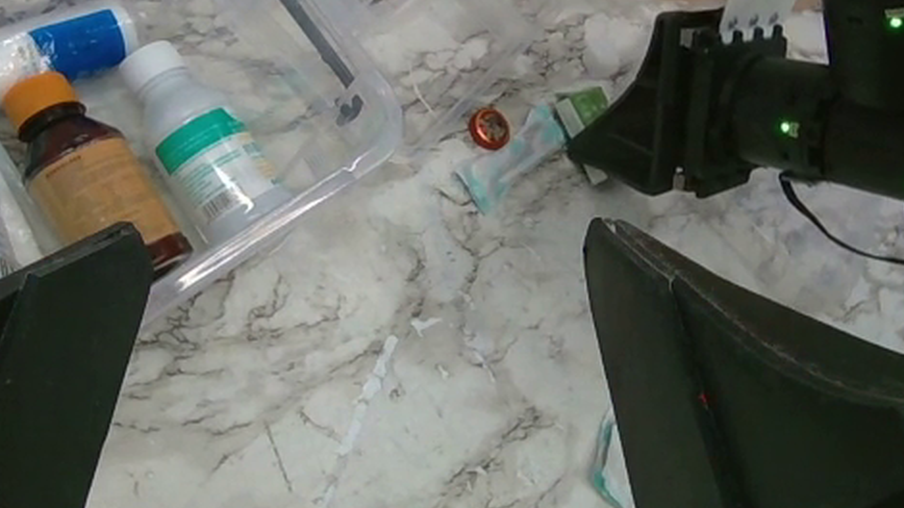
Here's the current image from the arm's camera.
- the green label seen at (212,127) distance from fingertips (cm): 20
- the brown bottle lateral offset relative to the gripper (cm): 12 left
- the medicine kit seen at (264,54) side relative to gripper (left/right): left
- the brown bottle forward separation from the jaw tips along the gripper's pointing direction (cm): 10
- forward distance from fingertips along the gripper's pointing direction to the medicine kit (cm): 22
